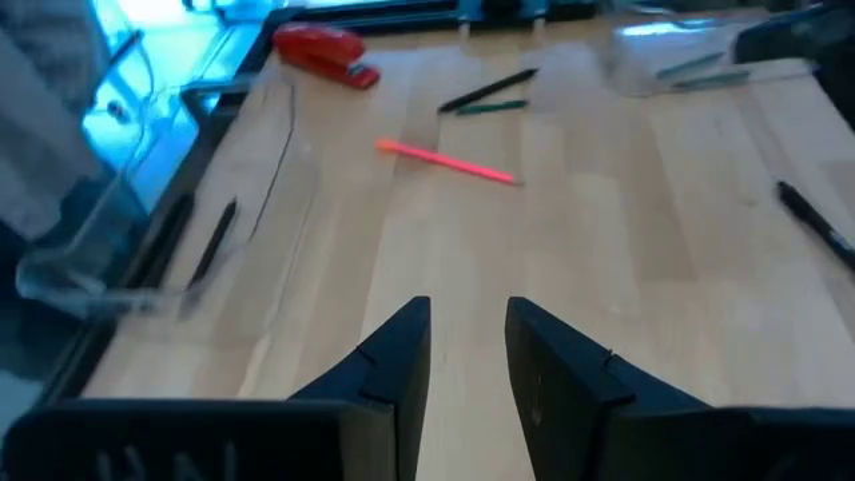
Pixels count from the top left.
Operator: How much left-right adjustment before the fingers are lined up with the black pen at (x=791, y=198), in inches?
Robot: 12.6 inches to the right
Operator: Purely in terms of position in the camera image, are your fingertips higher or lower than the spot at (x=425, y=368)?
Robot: higher
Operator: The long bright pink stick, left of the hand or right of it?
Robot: left
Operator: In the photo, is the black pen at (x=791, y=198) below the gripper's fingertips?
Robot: no
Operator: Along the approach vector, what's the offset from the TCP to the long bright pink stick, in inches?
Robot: approx. 16.7 inches
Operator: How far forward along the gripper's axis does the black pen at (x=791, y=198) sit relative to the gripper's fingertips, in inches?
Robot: approx. 11.4 inches
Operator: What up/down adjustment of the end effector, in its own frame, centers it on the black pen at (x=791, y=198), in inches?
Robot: 1.5 inches down
